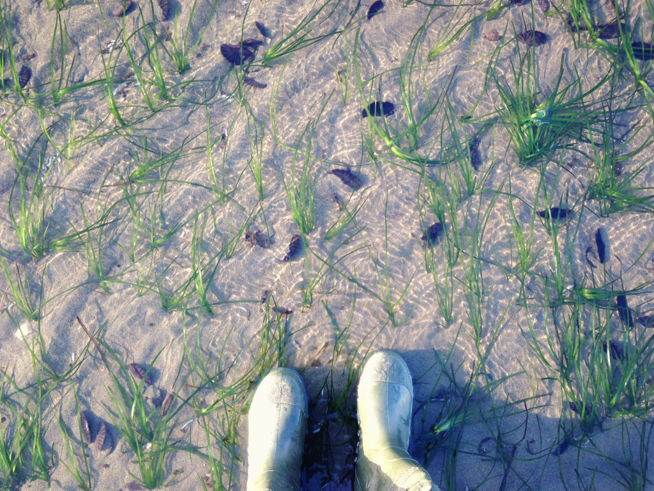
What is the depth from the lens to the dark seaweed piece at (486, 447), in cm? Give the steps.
Edges: (486, 437), (486, 454)
Physical size parallel to the image plane: about 9.7 cm
Size in pixels = 454 - 437 = 17 px
Focal length: about 380 px
Depth = focal length * physical size / size in pixels = 380 * 9.7 / 17 = 216.8 cm
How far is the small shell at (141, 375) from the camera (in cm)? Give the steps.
Edges: (128, 363), (151, 384)
Physical size parallel to the image plane: about 17.6 cm
Size in pixels = sqrt((151 - 128)^2 + (384 - 363)^2) = 31 px
Depth = focal length * physical size / size in pixels = 380 * 17.6 / 31 = 215.7 cm
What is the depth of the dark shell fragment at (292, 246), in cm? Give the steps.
Edges: (298, 234), (287, 261)
Physical size parallel to the image plane: about 17.5 cm
Size in pixels = sqrt((298 - 287)^2 + (261 - 234)^2) = 29 px
Depth = focal length * physical size / size in pixels = 380 * 17.5 / 29 = 229.3 cm
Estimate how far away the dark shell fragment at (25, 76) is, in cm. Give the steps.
Edges: (29, 67), (20, 87)
Physical size parallel to the image plane: about 14.4 cm
Size in pixels = sqrt((29 - 20)^2 + (87 - 67)^2) = 22 px
Depth = focal length * physical size / size in pixels = 380 * 14.4 / 22 = 248.7 cm
